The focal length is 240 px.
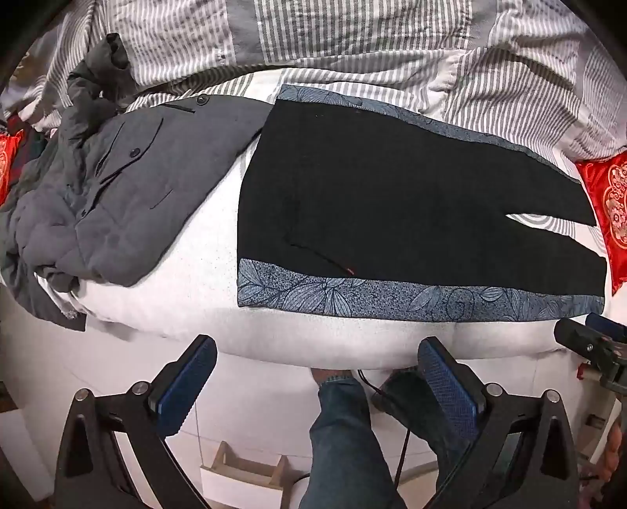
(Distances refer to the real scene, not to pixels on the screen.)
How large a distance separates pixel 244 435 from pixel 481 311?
93.4 cm

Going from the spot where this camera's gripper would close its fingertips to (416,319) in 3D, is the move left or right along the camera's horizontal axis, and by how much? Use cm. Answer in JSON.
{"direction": "right", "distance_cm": 13.0}

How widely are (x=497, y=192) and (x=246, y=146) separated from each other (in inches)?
16.35

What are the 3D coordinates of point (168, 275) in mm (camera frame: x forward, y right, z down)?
(295, -204, 14)

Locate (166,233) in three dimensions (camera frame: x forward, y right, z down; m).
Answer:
(0.294, -0.208, -0.045)

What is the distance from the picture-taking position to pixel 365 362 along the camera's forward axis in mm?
283

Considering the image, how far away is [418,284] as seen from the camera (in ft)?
0.920

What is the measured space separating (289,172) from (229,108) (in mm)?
173

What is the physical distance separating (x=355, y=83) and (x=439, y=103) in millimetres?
162

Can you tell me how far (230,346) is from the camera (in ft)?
0.928

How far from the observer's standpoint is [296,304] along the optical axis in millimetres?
276

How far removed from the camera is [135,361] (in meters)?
0.788

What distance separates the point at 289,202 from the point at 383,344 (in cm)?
21.3

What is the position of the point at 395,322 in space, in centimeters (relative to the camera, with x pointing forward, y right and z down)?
(28.4, 10.2, 7.2)

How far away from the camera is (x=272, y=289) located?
27.7 cm

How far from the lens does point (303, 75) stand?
0.327 m

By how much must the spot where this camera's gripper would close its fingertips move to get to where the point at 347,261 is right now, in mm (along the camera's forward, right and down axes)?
(149, 40, -39)

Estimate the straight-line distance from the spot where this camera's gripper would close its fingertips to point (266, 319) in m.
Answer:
0.166

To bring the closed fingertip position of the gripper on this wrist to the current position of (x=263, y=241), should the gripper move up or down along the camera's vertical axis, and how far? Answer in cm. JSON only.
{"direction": "up", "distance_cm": 6.3}

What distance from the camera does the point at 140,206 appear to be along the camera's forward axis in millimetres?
294

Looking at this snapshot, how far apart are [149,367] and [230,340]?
0.853 m

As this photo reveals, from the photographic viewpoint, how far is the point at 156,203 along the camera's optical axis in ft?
0.971
